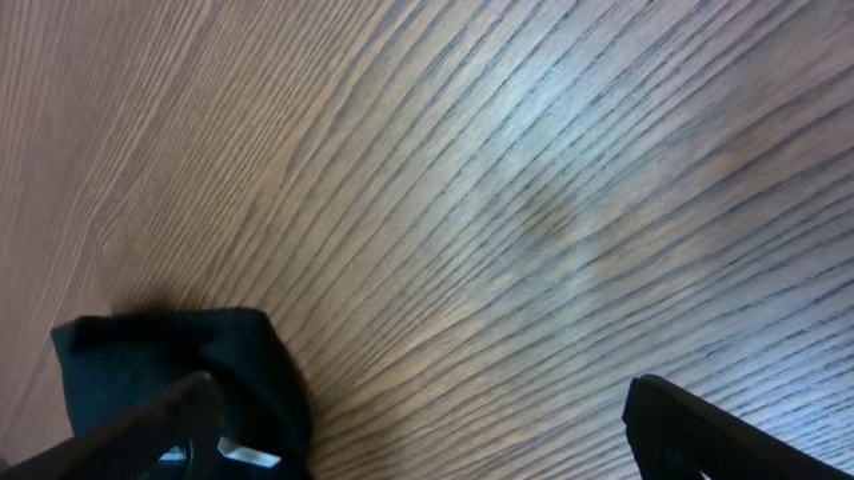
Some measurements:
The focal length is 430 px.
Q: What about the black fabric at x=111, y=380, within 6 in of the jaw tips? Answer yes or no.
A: no
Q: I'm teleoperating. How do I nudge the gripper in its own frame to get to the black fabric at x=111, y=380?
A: left by 7.9 in; down by 5.0 in; forward by 5.5 in
